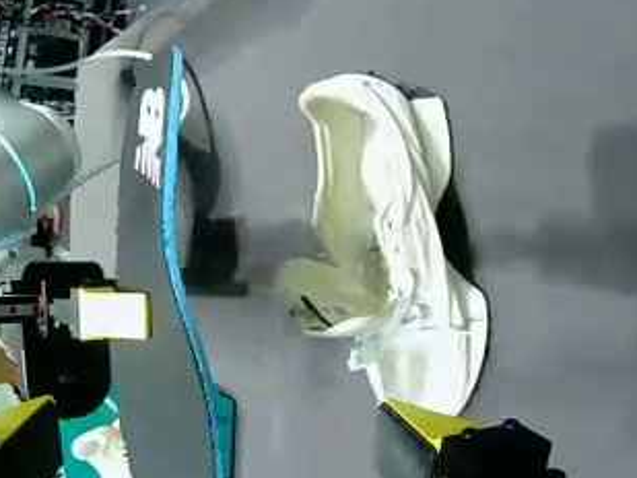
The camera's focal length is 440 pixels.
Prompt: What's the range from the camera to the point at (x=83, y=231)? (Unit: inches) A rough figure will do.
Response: 34

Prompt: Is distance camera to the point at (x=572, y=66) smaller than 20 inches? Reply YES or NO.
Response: YES.

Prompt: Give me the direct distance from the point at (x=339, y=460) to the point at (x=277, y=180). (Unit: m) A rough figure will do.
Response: 0.32

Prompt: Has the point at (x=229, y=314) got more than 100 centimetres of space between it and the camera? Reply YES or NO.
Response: NO.

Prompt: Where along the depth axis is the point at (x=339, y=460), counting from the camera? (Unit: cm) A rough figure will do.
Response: 43

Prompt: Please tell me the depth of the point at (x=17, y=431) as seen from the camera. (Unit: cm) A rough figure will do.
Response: 7

